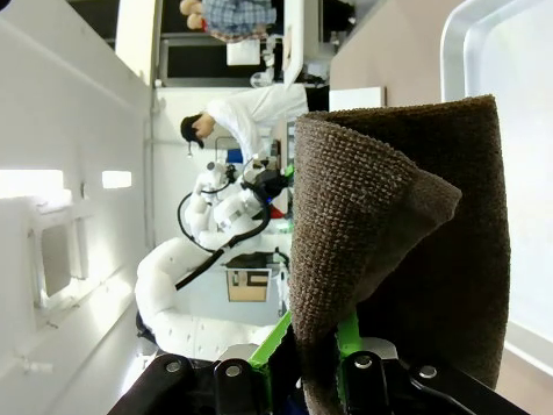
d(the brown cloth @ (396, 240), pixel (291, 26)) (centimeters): 209.9
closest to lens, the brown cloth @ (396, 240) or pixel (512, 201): brown cloth @ (396, 240)
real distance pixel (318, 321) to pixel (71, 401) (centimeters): 354.7
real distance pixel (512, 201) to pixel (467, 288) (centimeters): 30.0
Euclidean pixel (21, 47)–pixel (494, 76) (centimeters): 297.7
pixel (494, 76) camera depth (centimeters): 39.8
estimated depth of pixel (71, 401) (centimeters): 285.9
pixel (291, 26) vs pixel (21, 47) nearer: pixel (291, 26)
